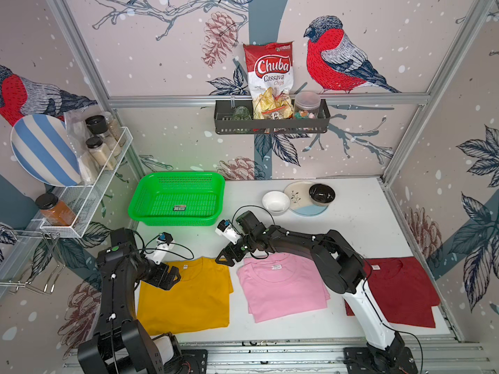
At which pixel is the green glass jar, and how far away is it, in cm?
(240, 112), 91.6 cm
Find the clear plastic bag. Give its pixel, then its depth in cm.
(75, 119), 71.8 cm
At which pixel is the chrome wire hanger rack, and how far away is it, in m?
(15, 260), 0.566 m
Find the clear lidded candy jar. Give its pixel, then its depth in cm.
(307, 103), 83.2 cm
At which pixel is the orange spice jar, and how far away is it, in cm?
(56, 212), 62.4 cm
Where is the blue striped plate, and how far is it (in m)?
(42, 144), 0.680 m
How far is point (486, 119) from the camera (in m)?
0.721
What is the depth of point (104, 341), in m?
0.416
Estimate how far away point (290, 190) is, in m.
1.184
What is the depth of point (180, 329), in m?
0.802
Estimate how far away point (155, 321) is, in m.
0.819
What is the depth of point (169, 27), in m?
0.795
